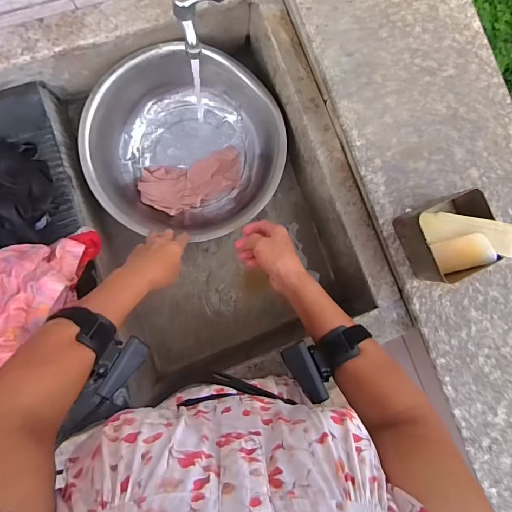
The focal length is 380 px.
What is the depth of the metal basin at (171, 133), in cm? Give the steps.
Edge pixels: (77, 142), (286, 142)
Actual span ≈ 38.0 cm
Span in the image = 286 - 77 = 209 px
Depth = focal length * actual span / span in the image = 380 * 38.0 / 209 = 69.1 cm
